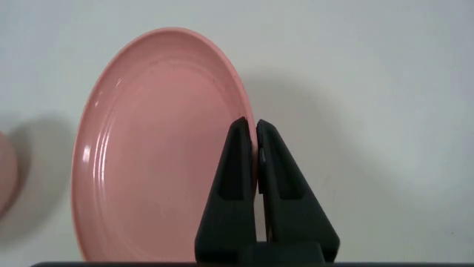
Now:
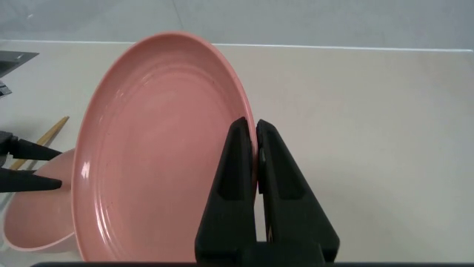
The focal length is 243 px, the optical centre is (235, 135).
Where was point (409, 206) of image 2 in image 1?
[382, 82]
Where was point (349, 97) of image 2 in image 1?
out of view
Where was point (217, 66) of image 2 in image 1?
moved
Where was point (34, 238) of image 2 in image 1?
out of view
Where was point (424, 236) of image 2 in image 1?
[403, 117]
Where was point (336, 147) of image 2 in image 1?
[280, 28]
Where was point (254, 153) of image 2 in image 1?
on the gripper
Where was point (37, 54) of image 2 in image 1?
out of view
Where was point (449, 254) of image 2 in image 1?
[437, 133]
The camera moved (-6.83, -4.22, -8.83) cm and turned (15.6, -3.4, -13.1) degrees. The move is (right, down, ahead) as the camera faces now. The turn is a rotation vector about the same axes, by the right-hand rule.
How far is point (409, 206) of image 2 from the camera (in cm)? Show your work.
In image 1: (382, 82)
Lens distortion: small
Without the rotation = (382, 82) rotated by (-15.6, 3.4, 13.1) degrees = (403, 185)
Parallax in y = 185 − 206 = -21 px
Pixels from centre = 185 − 135 = 50 px
Depth = (focal length × move down − pixels from centre × move ahead) ÷ parallax = (243 × (-4.22) − 50 × (-8.83)) ÷ (-21) = (-1025.46 − (-441.5)) ÷ (-21) = -583.96 ÷ (-21) = 27.8 cm
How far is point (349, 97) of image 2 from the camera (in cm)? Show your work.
In image 1: out of view, so can't triangulate
Depth ≈ 39.7 cm
